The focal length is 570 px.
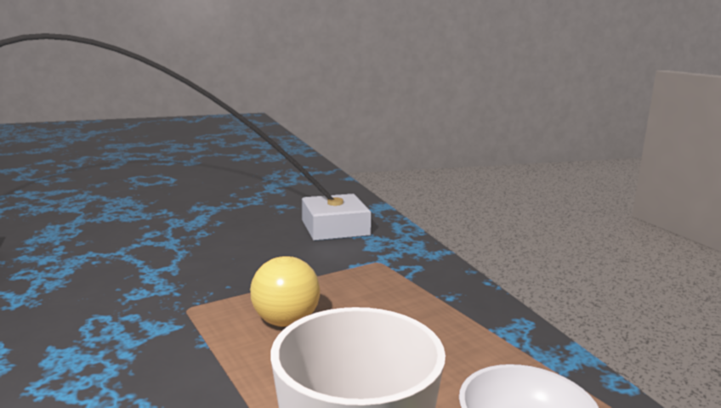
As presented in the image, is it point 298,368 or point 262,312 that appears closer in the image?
point 298,368

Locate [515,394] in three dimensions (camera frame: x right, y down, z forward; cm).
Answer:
(10.2, 12.6, 37.3)

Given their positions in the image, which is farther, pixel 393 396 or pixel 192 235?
pixel 192 235

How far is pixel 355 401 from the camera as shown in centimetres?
21.1

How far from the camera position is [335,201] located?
2.208 feet

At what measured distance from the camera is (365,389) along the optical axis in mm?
286

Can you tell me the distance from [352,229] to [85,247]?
297 millimetres

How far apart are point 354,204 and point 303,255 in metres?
0.10

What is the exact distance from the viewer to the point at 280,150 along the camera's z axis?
2.190ft

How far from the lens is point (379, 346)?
279 millimetres

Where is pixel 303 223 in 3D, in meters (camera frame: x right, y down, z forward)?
(-0.071, 0.025, 0.709)

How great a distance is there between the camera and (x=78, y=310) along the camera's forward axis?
49.2 cm

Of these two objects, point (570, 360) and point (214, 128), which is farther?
point (214, 128)

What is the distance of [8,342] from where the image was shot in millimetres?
443

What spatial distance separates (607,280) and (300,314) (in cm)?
197.0

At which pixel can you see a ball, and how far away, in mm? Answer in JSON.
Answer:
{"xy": [285, 291], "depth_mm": 440}

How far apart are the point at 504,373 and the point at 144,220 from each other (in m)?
0.51

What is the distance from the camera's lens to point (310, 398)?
0.21 meters
